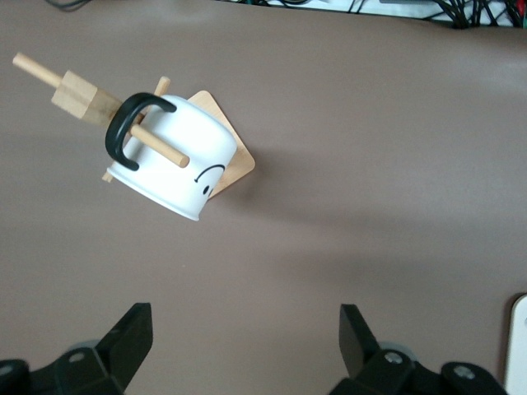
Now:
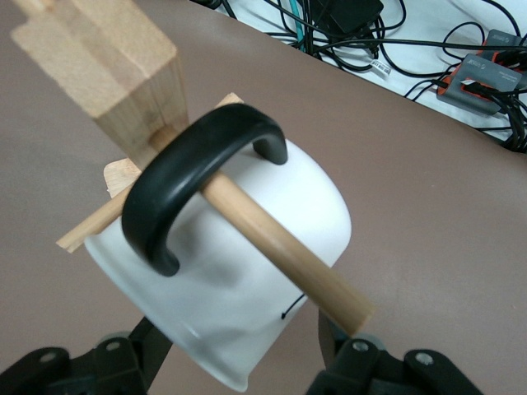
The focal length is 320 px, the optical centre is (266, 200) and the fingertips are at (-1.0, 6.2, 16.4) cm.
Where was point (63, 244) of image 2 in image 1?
[105, 178]
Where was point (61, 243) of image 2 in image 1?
[104, 178]
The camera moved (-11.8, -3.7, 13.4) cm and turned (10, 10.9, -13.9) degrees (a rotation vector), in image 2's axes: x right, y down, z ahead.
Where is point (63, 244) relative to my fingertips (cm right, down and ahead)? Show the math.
Same point in image 1: (105, 178)
Lens distortion: small
Corrected for the turn = (105, 178) rotated by (-10, -10.9, 13.9) degrees = (26, 184)
Disparity in y = 184 − 244 = -60 px
Pixels from centre = 184 − 200 = -16 px
Depth = (focal length × move down − pixels from centre × move ahead) / disparity = (320 × (-3.7) − (-16) × 13.4) / (-60) = (-1184 − (-214.4)) / (-60) = -969.6 / (-60) = 16.2 cm
Right of the camera = (x − centre x) × depth / focal length = (63 − 266) × 16.2 / 320 = -10.3 cm
Down from the camera = (y − centre y) × depth / focal length = (244 − 200) × 16.2 / 320 = 2.2 cm
Offset = (right, down, depth) − fingertips = (-10.3, 2.2, 16.2) − (-1.0, 6.2, 16.4) = (-9.3, -4.0, -0.2) cm
Would closing now pinch that exact spot? no
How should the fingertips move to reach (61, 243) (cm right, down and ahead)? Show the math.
Same point in image 1: (104, 178)
Lens distortion: small
Corrected for the turn = (104, 178) rotated by (-10, -10.9, 13.9) degrees = (25, 184)
Disparity in y = 184 − 243 = -59 px
Pixels from centre = 184 − 200 = -16 px
Depth = (focal length × move down − pixels from centre × move ahead) / disparity = (320 × (-3.7) − (-16) × 13.4) / (-59) = (-1184 − (-214.4)) / (-59) = -969.6 / (-59) = 16.4 cm
Right of the camera = (x − centre x) × depth / focal length = (61 − 266) × 16.4 / 320 = -10.5 cm
Down from the camera = (y − centre y) × depth / focal length = (243 − 200) × 16.4 / 320 = 2.2 cm
Offset = (right, down, depth) − fingertips = (-10.5, 2.2, 16.4) − (-1.0, 6.2, 16.4) = (-9.5, -4.0, 0.0) cm
Would closing now pinch that exact spot? no
